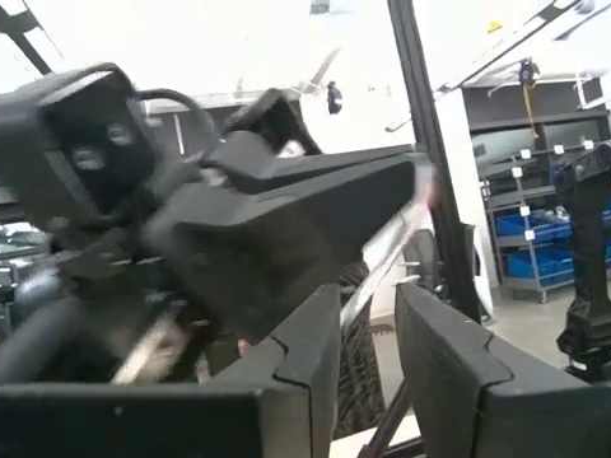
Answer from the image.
The spot at pixel (354,32) appears at a camera distance of 378 cm.
The distance from the camera to the spot at pixel (91,194) is 15 cm.
The camera is separated from the spot at pixel (465,183) by 462 cm.
A string stretched from the spot at pixel (191,302) to the spot at pixel (354,32) would measure 412 cm.
The spot at pixel (372,121) and the spot at pixel (471,141) sit about 124 cm from each other.
The spot at pixel (471,141) has a depth from the camera of 481 cm.
The camera is separated from the spot at pixel (372,121) by 469 cm.
